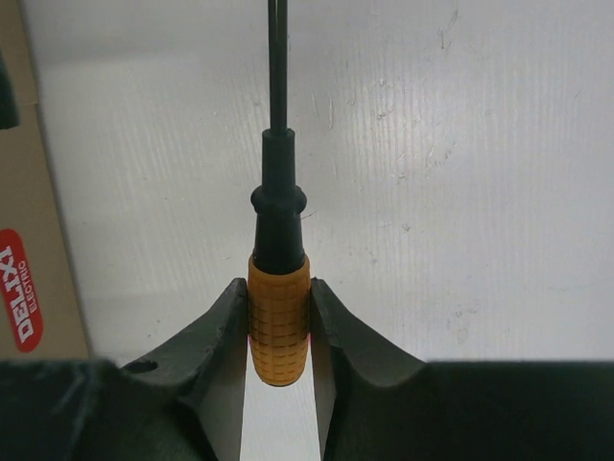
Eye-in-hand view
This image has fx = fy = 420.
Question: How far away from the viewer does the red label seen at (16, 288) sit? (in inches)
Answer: I'd say 8.9 inches.

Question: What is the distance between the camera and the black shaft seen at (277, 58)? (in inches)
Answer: It's about 4.0 inches away.

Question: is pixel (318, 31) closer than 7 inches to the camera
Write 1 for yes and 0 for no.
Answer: 0

